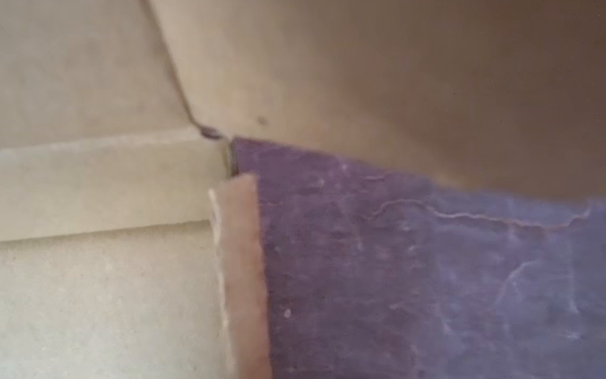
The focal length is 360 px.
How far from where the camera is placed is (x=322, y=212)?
0.115m

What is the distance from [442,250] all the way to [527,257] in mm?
27

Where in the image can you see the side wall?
(242,308)

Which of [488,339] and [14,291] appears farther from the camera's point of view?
[488,339]

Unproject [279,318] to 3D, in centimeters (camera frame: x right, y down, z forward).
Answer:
(-0.8, 3.7, 10.7)

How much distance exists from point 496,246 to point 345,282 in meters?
0.049

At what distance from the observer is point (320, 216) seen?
0.114m

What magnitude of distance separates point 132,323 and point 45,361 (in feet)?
0.086

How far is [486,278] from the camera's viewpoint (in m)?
0.117

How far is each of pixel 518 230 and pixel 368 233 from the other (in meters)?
0.048

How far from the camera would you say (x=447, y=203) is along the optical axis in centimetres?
12.0

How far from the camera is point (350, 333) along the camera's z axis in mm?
109

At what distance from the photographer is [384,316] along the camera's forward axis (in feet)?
0.365

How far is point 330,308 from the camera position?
0.359 feet

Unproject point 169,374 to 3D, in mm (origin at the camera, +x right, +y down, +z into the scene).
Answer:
(-38, 49, 94)

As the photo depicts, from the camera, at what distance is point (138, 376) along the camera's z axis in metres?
0.093

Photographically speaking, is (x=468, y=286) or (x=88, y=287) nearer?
(x=88, y=287)
